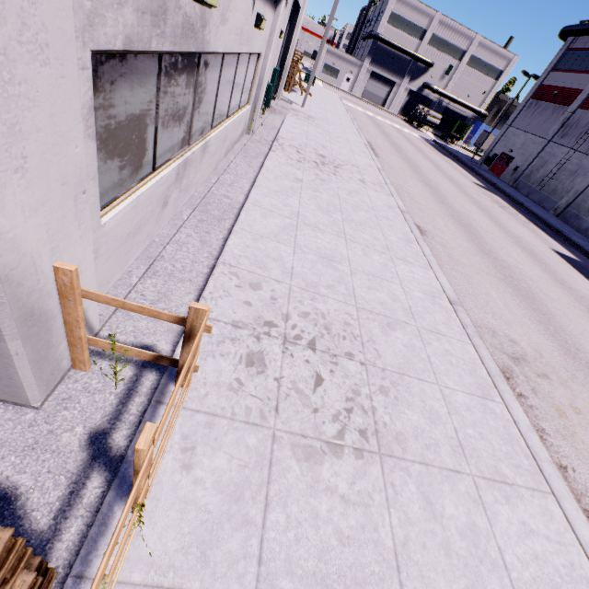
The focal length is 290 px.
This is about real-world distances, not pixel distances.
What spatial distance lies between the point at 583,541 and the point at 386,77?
6813 centimetres

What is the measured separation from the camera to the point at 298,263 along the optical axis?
5.61 meters

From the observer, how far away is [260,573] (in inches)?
88.1

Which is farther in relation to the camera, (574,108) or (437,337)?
(574,108)

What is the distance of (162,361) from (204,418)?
0.71 meters

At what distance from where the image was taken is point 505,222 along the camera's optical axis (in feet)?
57.5

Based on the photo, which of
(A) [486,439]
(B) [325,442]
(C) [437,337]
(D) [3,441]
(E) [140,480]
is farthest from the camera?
(C) [437,337]

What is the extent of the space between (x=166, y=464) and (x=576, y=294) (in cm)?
1535

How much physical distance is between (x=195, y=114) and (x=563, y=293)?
1378 cm

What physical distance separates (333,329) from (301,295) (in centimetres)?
80

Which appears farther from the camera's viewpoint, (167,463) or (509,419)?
(509,419)

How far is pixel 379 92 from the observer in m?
56.2

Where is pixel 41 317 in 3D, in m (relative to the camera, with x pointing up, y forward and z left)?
(-0.18, 2.23, 1.92)

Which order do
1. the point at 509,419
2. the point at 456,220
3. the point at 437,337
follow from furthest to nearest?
the point at 456,220 → the point at 437,337 → the point at 509,419

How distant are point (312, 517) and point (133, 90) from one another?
456 cm

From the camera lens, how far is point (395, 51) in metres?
52.1

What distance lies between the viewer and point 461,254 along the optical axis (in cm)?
1027

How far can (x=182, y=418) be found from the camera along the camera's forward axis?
285 cm

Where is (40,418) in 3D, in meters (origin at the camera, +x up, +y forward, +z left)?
(-1.08, 2.58, 2.23)

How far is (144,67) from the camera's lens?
10.4 ft

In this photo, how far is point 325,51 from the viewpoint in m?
52.4

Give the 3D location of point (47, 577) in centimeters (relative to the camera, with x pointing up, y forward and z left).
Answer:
(-173, 180, 151)
